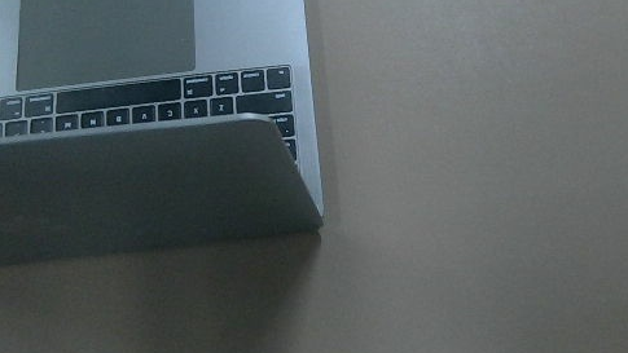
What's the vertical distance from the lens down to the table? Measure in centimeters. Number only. 42
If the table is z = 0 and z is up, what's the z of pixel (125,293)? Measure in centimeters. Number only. 0
